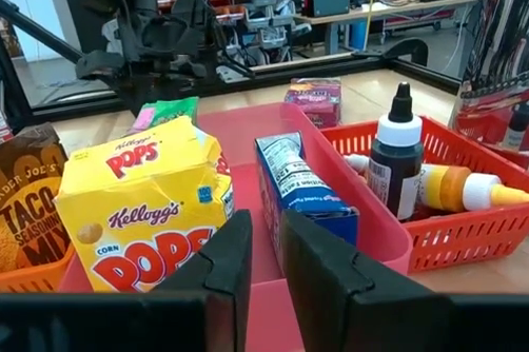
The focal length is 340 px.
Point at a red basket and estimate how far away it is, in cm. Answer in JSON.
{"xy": [474, 236], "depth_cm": 21.6}
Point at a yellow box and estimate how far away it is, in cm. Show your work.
Position in the image: (147, 200)
Opposite edges: (68, 234), (231, 181)
Apparent span = sqrt((231 - 68)^2 + (234 - 181)^2) = 171 px
True span ≈ 7.0 cm
Depth = focal length * true span / apparent span = 340 * 7.0 / 171 = 13.9 cm
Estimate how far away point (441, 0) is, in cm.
208.2
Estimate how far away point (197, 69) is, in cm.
49.2
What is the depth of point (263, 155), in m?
0.256
